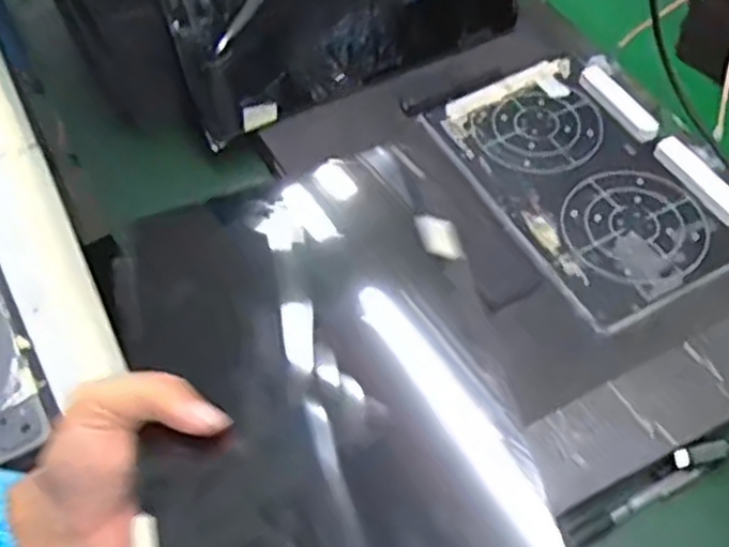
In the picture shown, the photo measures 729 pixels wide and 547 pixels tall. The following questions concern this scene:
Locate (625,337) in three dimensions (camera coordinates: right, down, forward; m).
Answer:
(0.154, 0.039, 0.468)

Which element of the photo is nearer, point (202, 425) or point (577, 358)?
point (202, 425)

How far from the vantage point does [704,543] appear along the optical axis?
0.43m

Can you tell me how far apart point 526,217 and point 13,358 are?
0.39m

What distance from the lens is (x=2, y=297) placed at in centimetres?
61.5

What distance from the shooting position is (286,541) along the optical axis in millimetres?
312

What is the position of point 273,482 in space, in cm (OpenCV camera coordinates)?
(-3.9, 9.0, 32.9)

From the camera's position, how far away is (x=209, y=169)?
0.57 metres

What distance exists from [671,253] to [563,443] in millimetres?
151

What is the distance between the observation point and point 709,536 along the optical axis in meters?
0.43

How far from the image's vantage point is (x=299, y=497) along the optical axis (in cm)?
32.3

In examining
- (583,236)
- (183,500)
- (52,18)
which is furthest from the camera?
(52,18)

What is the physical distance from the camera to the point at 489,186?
1.729ft

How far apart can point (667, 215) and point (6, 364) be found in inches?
18.76

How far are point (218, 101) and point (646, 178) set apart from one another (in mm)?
297

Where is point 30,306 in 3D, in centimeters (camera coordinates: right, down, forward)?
(-27.9, 2.8, 63.9)

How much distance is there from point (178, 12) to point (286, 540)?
0.36 metres

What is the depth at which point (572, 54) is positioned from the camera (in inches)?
23.49

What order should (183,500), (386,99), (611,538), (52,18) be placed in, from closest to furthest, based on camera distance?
(183,500) → (611,538) → (386,99) → (52,18)

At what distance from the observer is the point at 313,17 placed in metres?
0.57

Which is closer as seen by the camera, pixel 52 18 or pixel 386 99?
pixel 386 99

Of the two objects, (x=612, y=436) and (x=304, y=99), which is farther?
(x=304, y=99)

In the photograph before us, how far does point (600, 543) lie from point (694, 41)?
0.42m
